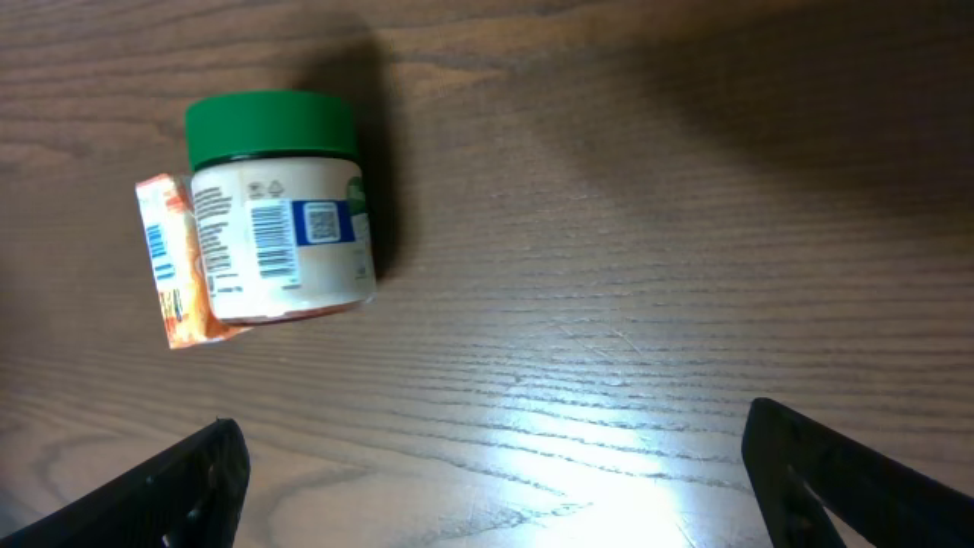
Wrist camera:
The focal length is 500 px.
The longest measurement of the barcode at (271, 223) is around 2.7 centimeters.
From the image, the width of the barcode at (271, 223) is estimated at 1.3 centimeters.
In this image, the depth of the barcode at (271, 223) is roughly 17.7 centimeters.
